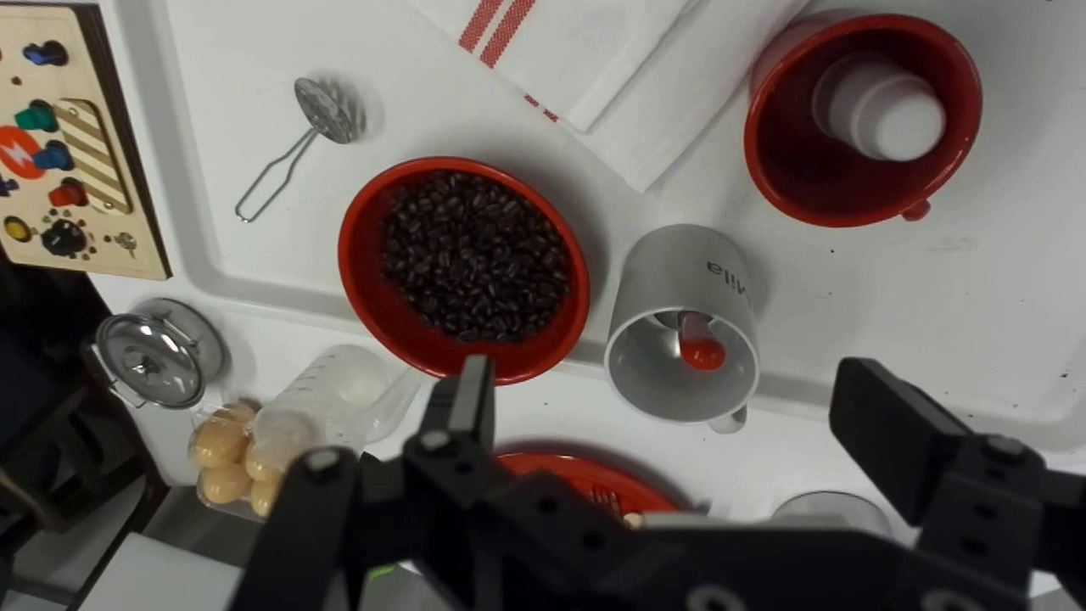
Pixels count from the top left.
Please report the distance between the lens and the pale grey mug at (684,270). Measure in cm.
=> 34.6
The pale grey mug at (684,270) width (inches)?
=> 3.0
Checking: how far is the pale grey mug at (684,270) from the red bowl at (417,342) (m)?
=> 0.195
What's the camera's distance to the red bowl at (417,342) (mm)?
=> 437
